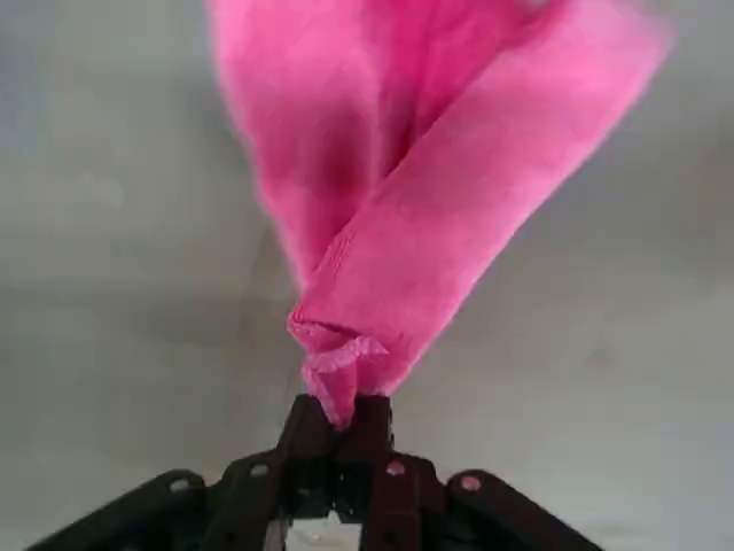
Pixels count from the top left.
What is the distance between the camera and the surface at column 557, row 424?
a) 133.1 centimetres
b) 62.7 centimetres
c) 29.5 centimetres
c)
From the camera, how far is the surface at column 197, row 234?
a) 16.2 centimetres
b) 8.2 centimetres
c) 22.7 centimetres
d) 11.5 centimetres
c)
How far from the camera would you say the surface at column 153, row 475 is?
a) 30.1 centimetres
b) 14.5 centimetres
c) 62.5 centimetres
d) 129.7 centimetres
a)
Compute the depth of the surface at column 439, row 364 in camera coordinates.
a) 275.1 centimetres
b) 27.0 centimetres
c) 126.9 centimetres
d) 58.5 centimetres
b)
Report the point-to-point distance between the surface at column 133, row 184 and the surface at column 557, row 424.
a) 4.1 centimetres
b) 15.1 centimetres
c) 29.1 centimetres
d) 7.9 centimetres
c)
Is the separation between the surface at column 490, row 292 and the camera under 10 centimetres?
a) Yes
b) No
b)
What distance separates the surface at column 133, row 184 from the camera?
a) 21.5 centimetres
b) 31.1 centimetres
a)
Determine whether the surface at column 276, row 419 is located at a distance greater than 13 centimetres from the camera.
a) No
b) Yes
b)
